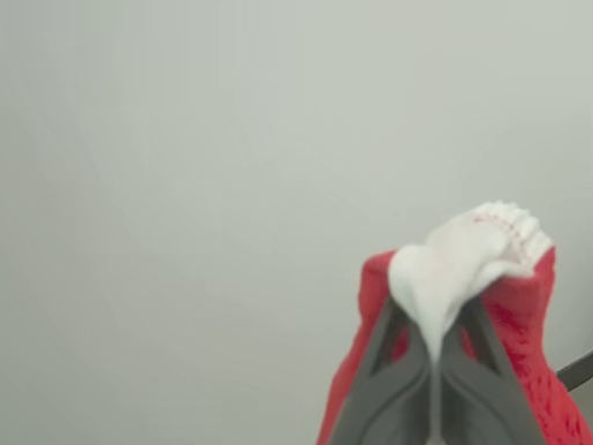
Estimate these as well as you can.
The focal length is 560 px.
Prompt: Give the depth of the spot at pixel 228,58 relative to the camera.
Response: That's 0.616 metres.

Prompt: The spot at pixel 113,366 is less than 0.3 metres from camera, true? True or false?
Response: False.

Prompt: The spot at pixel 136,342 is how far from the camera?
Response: Roughly 0.668 metres from the viewpoint.

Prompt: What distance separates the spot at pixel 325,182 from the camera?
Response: Depth: 0.672 metres.

